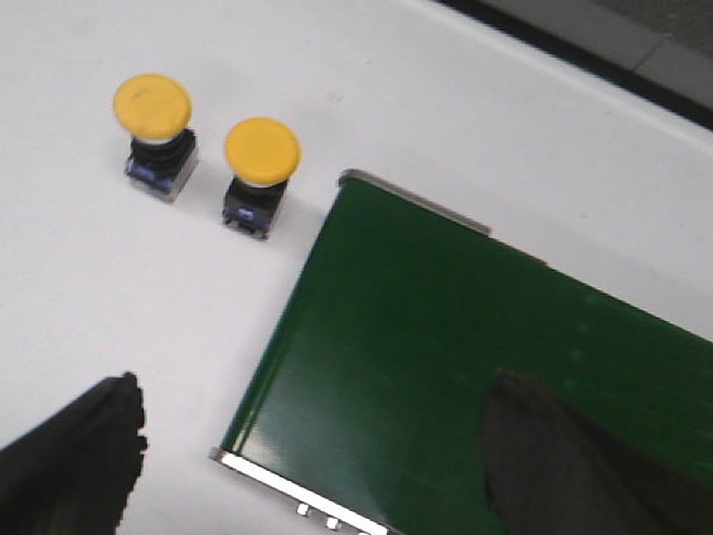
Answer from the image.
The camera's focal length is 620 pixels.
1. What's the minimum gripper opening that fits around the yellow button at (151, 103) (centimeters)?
approximately 3.8 centimeters
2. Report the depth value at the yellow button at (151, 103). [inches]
approximately 12.4 inches
